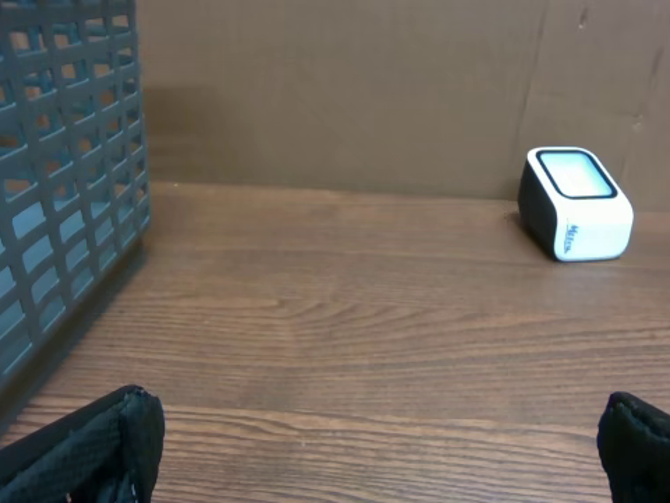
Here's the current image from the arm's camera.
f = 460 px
How far apart are the fingertips and the basket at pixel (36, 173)? Answer: 0.267 m.
Is the white barcode scanner further left than the gripper is? Return a boolean. Answer: False
Project the fingertip-to-white barcode scanner vector onto the approach axis: how long is it? Answer: 0.363 m.
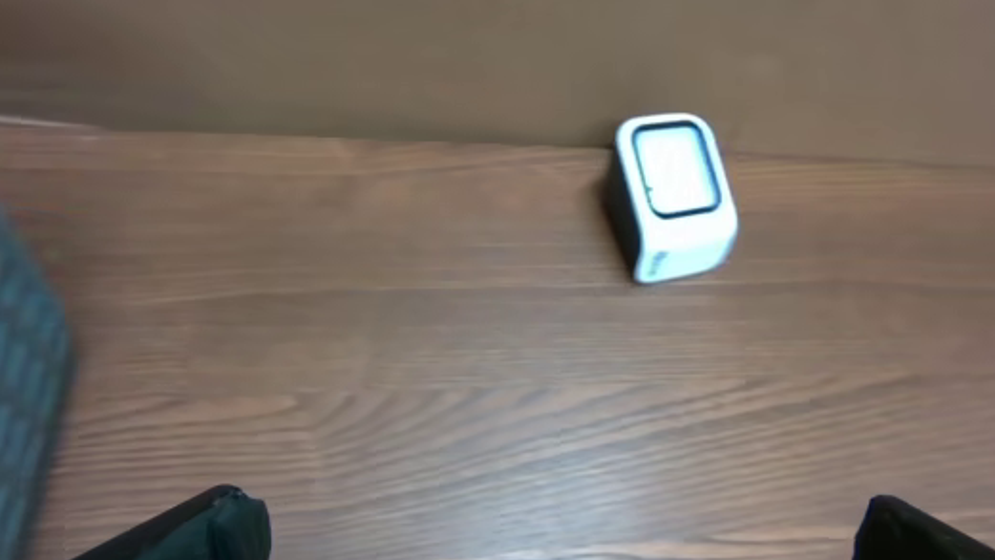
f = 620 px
How far apart are the fingertips and the grey basket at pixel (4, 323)? Answer: 0.372 m.
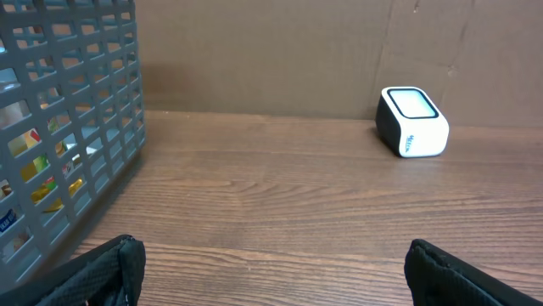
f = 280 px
How far apart are the fingertips and the grey basket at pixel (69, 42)? Answer: 0.258 m.
